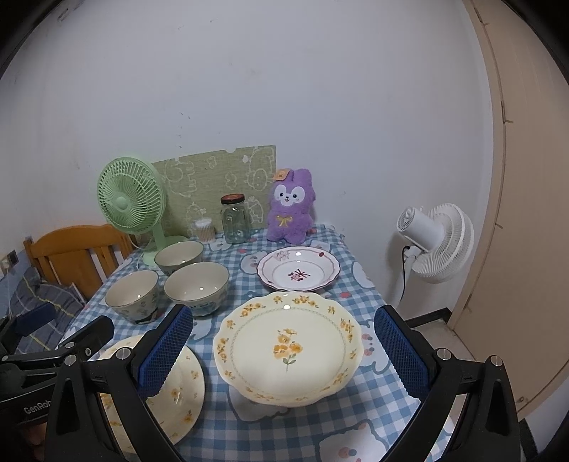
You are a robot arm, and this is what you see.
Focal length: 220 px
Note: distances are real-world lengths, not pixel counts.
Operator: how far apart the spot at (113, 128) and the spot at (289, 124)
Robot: 62.4 cm.
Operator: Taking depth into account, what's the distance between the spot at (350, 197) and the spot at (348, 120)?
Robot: 26.9 cm.
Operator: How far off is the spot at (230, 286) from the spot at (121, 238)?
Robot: 54.0 cm.
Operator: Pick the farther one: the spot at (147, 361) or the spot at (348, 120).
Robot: The spot at (348, 120).
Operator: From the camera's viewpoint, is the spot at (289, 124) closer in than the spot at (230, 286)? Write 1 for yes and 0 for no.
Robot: 0
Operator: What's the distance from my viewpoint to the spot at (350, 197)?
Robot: 72.5 cm.
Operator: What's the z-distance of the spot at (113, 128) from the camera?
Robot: 51.7 cm.
